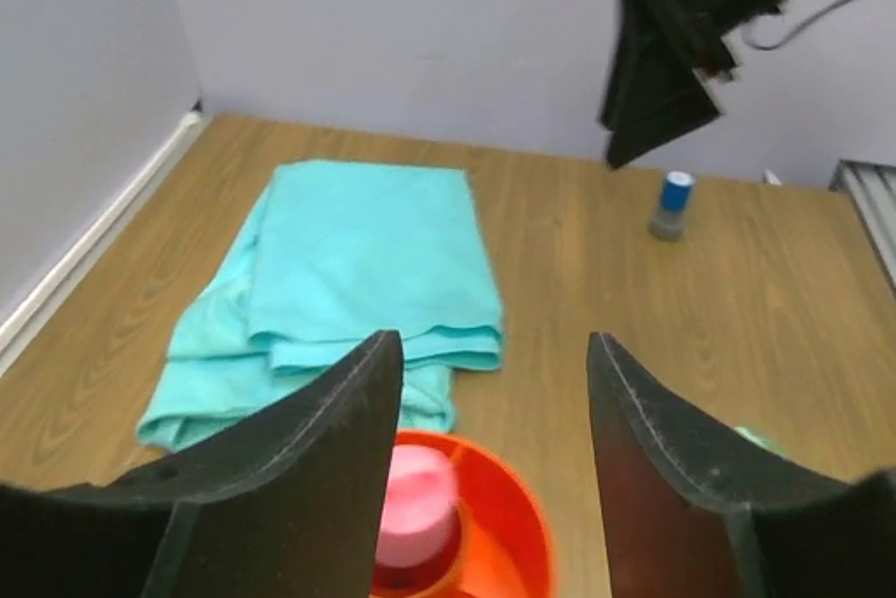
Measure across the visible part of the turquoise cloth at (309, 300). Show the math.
Physical size ≈ 23.7 cm
Endpoints: (187, 309), (494, 287)
Size in the image = sqrt((494 - 187)^2 + (309 - 287)^2) = 308 px
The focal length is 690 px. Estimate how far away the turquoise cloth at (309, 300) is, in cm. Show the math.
Distance = focal length * physical size / size in the image = 690 * 23.7 / 308 = 53.1 cm
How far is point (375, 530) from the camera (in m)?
0.12
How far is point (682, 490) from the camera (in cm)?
6.5
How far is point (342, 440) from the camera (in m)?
0.10
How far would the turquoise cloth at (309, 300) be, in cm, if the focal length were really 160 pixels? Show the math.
Distance = focal length * physical size / size in the image = 160 * 23.7 / 308 = 12.3 cm
